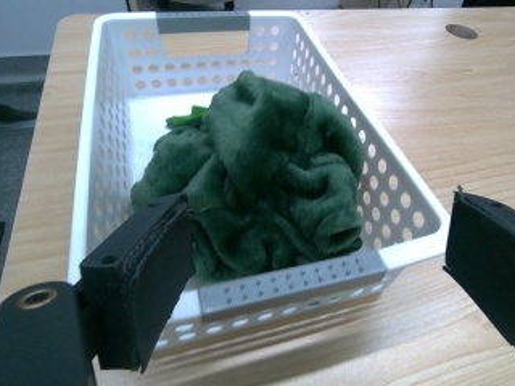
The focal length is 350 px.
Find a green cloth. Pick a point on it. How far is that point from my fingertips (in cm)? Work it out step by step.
Where the fingertips would meet: at (313, 216), depth ≈ 11.4 cm
Green cloth: at (261, 158), depth ≈ 18.2 cm
Ahead = object depth − fingertip depth = 18.2 − 11.4 = 6.8 cm
Right of the fingertips ≈ -2.1 cm
Down from the fingertips ≈ -2.6 cm
Total distance = √(ahead² + right² + down²) = √(6.8² + (-2.1)² + (-2.6)²) = 7.6 cm
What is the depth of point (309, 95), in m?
0.214
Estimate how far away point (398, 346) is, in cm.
20.7
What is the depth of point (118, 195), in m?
0.219
